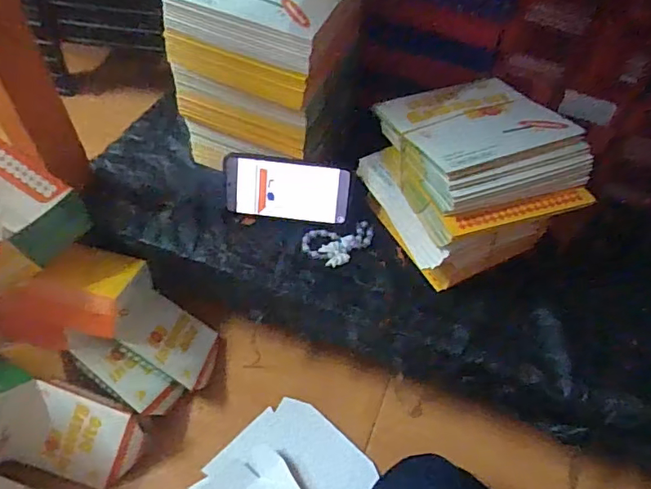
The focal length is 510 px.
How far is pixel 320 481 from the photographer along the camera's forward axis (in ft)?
1.967

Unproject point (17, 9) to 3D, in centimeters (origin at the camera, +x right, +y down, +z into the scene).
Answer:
(-29.1, -22.3, 50.2)

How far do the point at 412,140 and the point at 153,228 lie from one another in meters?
0.332

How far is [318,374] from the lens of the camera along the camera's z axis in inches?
26.96

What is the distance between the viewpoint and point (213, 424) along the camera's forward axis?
25.15 inches

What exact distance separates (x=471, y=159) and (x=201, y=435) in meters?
0.452

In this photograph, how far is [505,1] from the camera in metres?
0.563

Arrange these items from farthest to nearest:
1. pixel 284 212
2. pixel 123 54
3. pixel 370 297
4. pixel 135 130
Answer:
pixel 123 54 → pixel 135 130 → pixel 284 212 → pixel 370 297

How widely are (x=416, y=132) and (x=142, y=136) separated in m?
0.417

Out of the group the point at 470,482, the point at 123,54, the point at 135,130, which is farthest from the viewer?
the point at 123,54

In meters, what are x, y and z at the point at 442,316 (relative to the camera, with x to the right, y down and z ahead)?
(0.133, 0.081, 0.571)

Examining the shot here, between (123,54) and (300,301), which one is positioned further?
(123,54)

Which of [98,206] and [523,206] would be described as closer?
[523,206]

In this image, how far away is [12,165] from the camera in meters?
0.574

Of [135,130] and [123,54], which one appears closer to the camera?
[135,130]

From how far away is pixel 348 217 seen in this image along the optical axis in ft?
2.132

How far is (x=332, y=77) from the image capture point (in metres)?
0.619

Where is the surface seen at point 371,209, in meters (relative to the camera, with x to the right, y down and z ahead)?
(0.061, -0.046, 0.666)

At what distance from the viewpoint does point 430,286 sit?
0.597 m

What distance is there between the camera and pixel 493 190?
19.89 inches

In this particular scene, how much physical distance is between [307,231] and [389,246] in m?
0.105

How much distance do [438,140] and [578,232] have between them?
0.951 feet

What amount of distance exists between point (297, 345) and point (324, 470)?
0.545 feet
